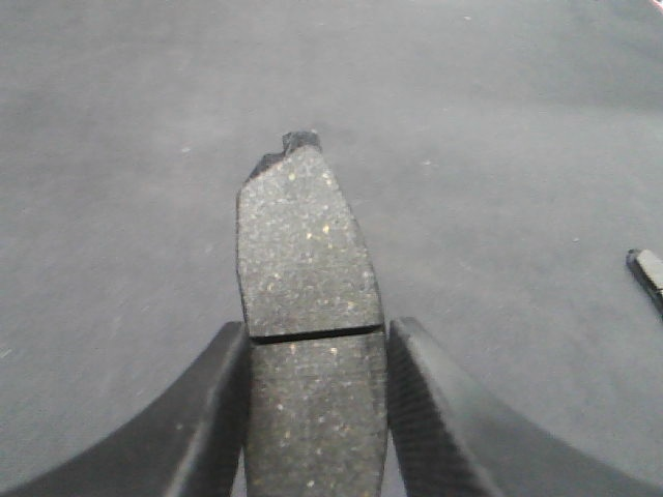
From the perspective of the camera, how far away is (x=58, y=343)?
392 millimetres

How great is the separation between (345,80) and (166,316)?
42.3 cm

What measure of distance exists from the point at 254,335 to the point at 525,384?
0.38 metres

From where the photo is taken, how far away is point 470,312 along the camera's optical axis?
467 mm

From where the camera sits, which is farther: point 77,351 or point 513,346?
point 513,346

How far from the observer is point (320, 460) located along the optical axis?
0.11 meters

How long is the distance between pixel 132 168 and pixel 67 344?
201 mm

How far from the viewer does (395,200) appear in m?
0.55

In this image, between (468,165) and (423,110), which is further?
(423,110)

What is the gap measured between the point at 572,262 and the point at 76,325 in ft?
1.54

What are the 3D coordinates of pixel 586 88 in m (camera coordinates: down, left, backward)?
(-0.212, -0.405, -0.787)

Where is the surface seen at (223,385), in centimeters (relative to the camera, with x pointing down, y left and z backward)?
(2.9, 1.8, -9.4)

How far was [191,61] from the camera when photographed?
67.7 cm

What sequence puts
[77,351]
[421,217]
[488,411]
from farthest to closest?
[421,217]
[77,351]
[488,411]

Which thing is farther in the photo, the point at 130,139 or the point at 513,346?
the point at 130,139

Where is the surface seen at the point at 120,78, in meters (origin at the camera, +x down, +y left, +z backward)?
(-0.183, 0.243, -0.629)

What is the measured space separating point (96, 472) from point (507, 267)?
1.619ft

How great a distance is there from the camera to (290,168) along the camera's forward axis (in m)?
0.14

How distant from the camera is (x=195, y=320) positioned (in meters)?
0.42

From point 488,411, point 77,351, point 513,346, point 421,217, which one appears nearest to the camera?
point 488,411

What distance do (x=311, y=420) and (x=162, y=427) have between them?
0.04m

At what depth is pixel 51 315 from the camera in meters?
0.41

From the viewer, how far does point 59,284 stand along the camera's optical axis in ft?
1.40
